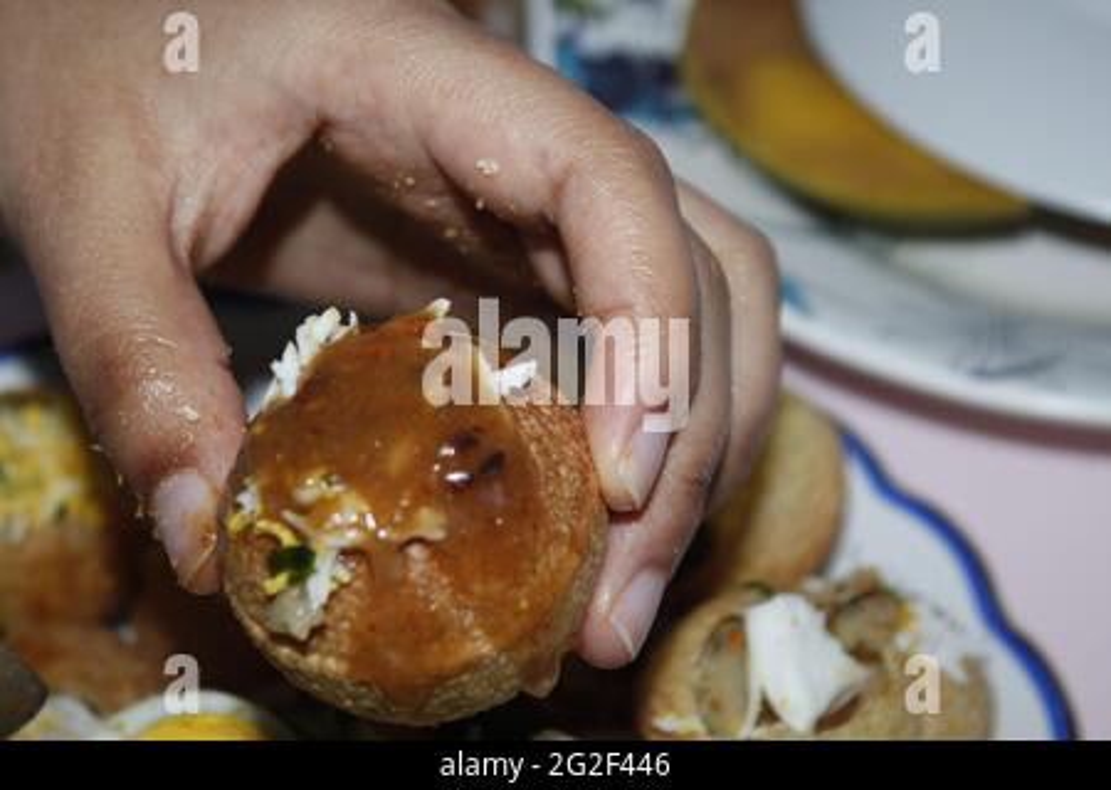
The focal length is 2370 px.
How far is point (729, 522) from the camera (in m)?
0.40
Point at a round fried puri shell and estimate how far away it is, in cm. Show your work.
Pixel: (472, 670)
Opposite edges: (290, 680), (606, 517)
Size in pixels = √((606 - 290)² + (680 - 517)²) = 356 px
True size ≈ 4.4 cm
Distance from the camera = focal length × true size / size in pixels = 2370 × 4.4 / 356 = 29.3 cm
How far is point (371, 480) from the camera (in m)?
0.28
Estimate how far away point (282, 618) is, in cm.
28.6
